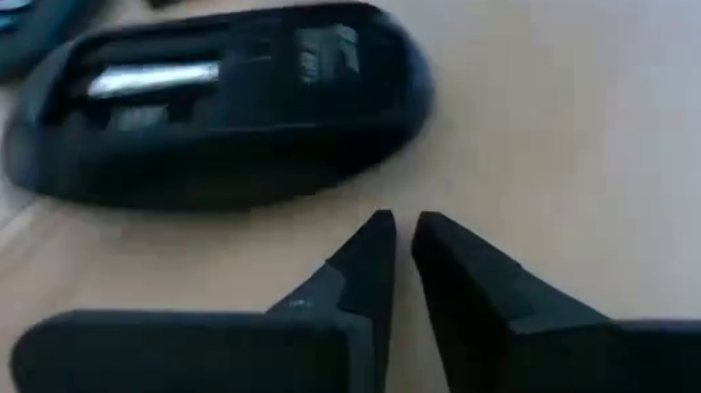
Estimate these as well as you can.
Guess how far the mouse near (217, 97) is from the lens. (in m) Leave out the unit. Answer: 0.108
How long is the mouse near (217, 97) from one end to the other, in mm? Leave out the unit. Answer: 113
